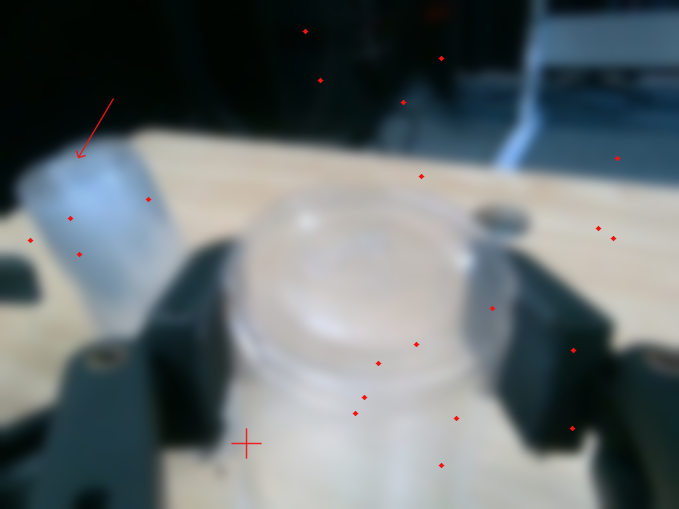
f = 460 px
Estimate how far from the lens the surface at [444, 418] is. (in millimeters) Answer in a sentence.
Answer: I'd say 76mm.
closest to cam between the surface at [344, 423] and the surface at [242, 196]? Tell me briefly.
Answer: The surface at [344, 423], by the look of it.
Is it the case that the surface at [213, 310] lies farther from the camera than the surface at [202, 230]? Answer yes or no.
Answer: No.
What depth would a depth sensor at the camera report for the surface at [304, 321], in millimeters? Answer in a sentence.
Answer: The surface at [304, 321] sits about 78mm away.
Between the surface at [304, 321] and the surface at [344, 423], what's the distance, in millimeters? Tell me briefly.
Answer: Just about 18mm.
